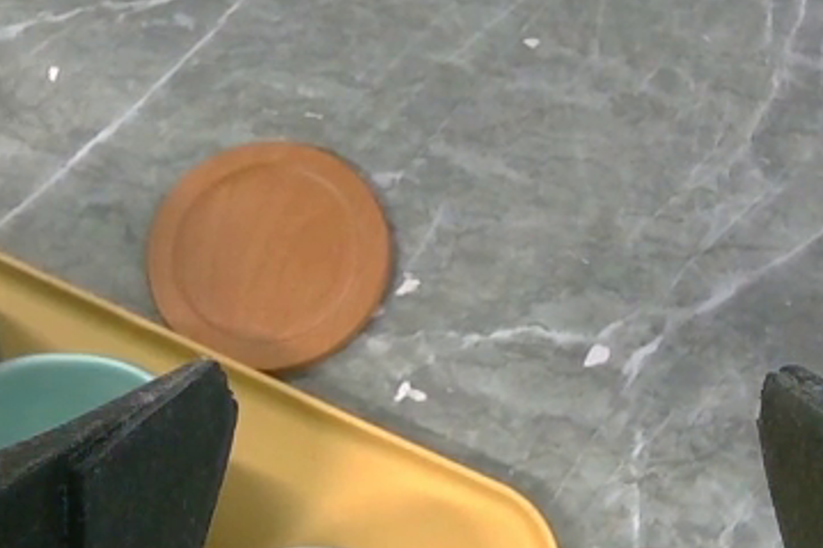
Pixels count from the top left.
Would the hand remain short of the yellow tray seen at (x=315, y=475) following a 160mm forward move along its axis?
Nope
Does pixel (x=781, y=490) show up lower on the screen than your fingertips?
Yep
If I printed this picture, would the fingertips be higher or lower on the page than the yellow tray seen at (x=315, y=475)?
Higher
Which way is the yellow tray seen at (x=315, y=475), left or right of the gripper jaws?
Left
